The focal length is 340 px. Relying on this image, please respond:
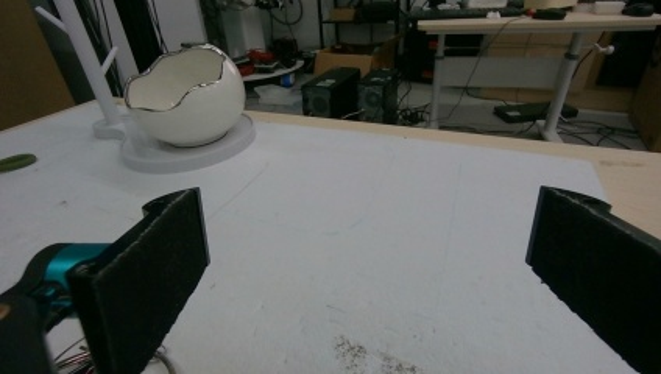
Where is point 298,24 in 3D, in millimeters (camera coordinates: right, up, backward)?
(-287, 1466, -3048)

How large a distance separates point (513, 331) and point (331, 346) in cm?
10.6

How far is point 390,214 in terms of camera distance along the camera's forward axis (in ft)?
0.96

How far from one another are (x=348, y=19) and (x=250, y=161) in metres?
2.70

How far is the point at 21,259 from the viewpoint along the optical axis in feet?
0.90

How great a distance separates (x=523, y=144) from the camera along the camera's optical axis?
39.6 cm

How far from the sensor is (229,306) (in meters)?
0.22

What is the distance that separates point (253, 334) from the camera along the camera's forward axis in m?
0.20

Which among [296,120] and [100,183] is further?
[296,120]

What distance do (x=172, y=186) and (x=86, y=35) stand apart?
0.26 meters

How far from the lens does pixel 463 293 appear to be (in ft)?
0.72

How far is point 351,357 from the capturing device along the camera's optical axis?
188 millimetres

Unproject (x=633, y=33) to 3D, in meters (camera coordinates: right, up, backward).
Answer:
(1.616, 0.816, -1.798)

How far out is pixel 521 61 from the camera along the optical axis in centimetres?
174.0

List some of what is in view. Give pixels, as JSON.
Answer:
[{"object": "bowl", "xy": [186, 94]}]

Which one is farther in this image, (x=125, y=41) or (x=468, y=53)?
(x=468, y=53)

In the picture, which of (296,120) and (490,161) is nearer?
(490,161)

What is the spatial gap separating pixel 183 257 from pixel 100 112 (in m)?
0.63
